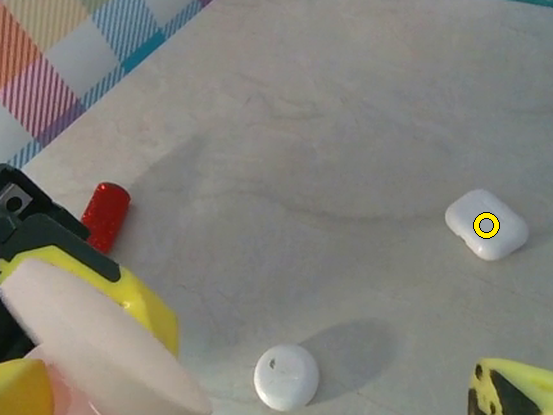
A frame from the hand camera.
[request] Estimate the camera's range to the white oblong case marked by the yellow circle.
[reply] about 393 mm
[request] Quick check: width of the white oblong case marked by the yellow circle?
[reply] about 57 mm
